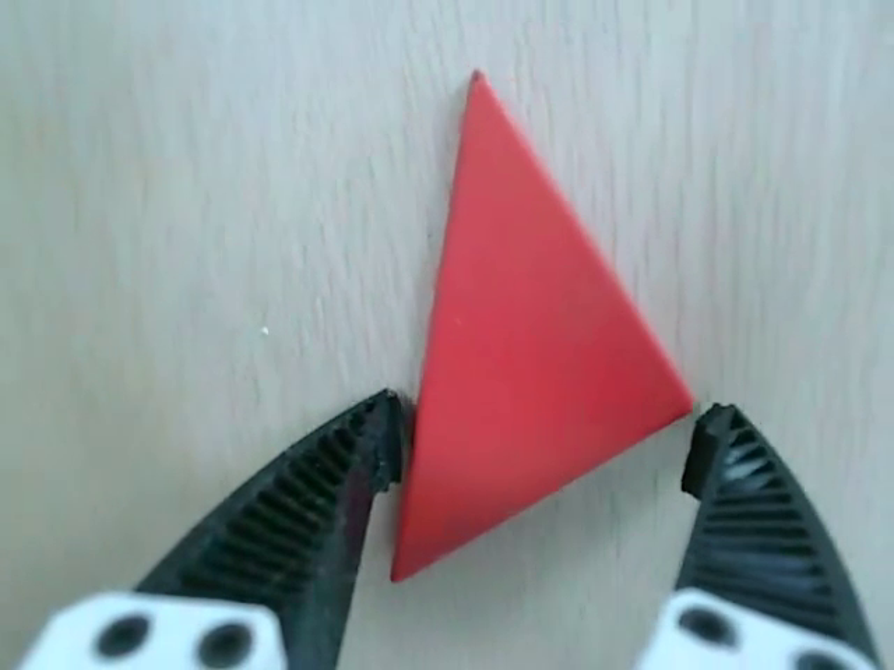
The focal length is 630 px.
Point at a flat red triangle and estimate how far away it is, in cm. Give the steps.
Pixel: (538, 351)
Endpoints: (430, 326), (671, 364)
Size in pixels = √((671 − 430)² + (364 − 326)²) = 244 px
Physical size ≈ 4.6 cm
Distance from the camera = focal length × physical size / size in pixels = 630 × 4.6 / 244 = 11.9 cm
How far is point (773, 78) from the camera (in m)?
0.104
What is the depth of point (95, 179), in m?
0.105
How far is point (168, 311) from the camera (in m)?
0.113
